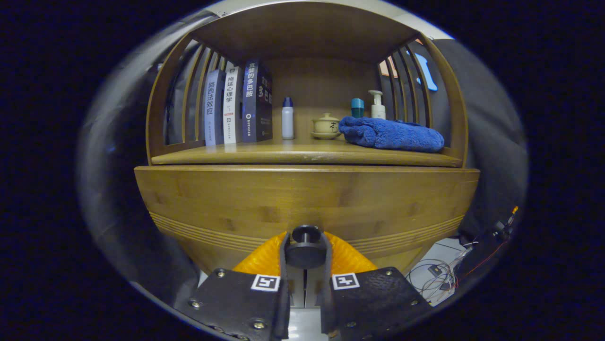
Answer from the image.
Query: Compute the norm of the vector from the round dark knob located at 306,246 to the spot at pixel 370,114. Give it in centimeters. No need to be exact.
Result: Roughly 52 cm.
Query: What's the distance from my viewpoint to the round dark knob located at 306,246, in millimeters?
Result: 118 mm from the camera.
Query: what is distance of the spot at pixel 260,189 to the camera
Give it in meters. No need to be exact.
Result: The depth is 0.15 m.
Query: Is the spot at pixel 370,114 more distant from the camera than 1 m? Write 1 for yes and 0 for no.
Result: 0
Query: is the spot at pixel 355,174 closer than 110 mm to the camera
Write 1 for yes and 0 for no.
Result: 0
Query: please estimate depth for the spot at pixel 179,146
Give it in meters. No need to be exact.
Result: Somewhere near 0.24 m.
